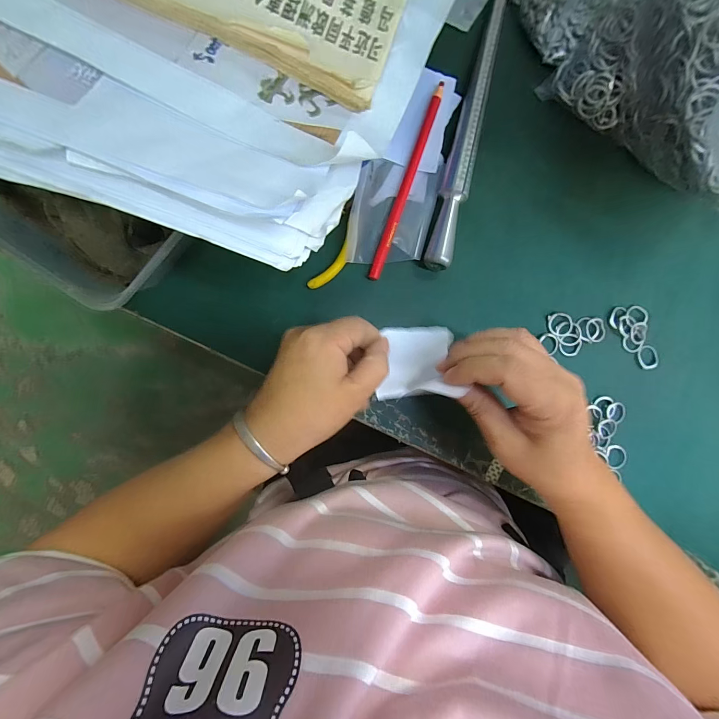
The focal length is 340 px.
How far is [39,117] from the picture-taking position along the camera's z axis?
5.66 inches

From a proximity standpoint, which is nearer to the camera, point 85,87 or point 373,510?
point 85,87

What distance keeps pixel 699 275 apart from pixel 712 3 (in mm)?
209

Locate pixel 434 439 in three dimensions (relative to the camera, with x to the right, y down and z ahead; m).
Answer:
(0.065, 0.069, 0.294)

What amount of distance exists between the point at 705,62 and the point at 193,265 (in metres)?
0.37

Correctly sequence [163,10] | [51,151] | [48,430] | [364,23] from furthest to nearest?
1. [48,430]
2. [364,23]
3. [163,10]
4. [51,151]

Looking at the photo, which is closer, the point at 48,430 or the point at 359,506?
the point at 359,506

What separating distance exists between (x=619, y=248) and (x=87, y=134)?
1.300ft

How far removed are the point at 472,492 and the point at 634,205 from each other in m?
0.30

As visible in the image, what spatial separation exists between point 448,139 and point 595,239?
0.16 metres

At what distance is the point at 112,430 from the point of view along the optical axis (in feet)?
3.22

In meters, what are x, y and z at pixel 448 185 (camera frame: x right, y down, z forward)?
(0.073, -0.143, 0.278)

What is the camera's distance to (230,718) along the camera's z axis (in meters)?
0.12

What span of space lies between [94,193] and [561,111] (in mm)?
370

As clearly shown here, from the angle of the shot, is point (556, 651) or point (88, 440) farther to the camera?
point (88, 440)

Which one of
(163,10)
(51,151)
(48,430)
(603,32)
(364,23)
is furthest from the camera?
(48,430)

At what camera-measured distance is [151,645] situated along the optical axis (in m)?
0.13

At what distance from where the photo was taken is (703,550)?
0.33 m

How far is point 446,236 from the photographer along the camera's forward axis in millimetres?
276

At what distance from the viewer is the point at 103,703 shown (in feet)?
0.39

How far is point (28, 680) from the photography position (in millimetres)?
119

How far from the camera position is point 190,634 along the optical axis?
142 mm

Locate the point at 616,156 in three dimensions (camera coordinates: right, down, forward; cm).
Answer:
(23.4, -18.5, 30.9)
